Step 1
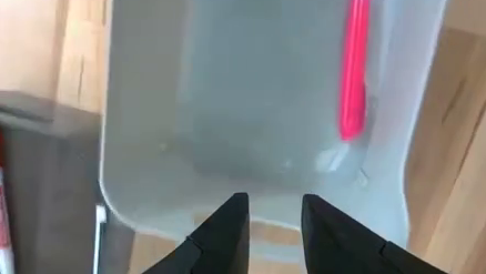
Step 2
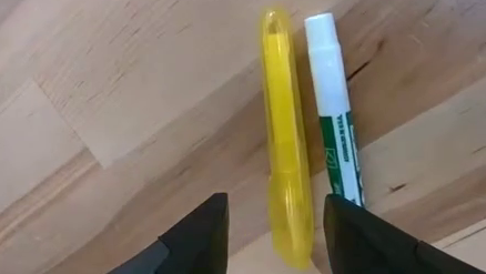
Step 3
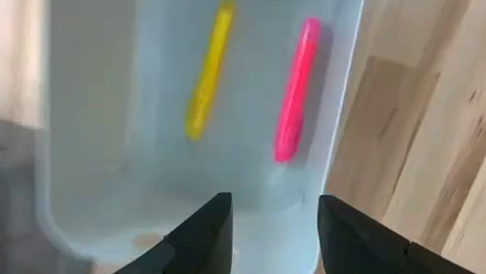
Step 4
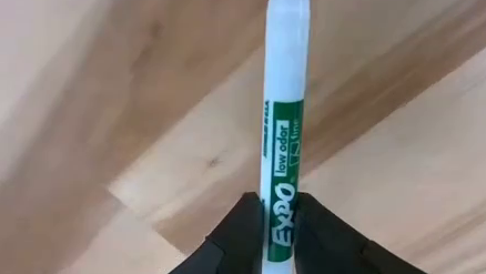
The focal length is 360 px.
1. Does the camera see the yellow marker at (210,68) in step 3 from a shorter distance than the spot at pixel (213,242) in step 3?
No
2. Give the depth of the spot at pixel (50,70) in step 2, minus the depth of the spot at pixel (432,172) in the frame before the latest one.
-8.7 cm
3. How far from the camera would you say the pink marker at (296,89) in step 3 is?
Approximately 22.0 cm
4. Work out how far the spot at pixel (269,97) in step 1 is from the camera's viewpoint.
Approximately 21.7 cm
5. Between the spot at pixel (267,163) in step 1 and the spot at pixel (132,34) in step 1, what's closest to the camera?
The spot at pixel (132,34) in step 1
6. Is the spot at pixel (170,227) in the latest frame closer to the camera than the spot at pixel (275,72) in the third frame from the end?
No
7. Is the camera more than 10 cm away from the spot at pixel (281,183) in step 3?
Yes
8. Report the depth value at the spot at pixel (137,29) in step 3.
Approximately 22.1 cm
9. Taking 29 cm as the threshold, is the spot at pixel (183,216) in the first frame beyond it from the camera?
No
